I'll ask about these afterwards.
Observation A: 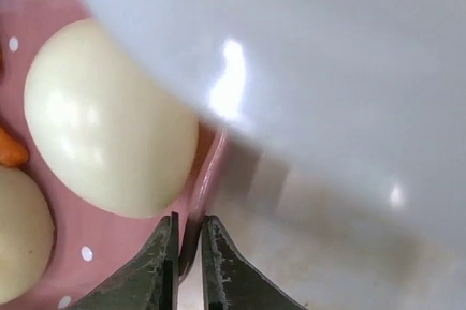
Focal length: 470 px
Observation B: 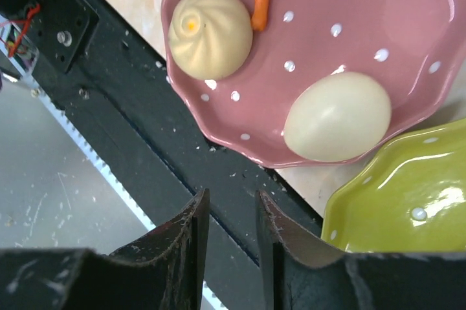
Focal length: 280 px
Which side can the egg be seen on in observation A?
Left.
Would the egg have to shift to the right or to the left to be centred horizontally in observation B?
Left.
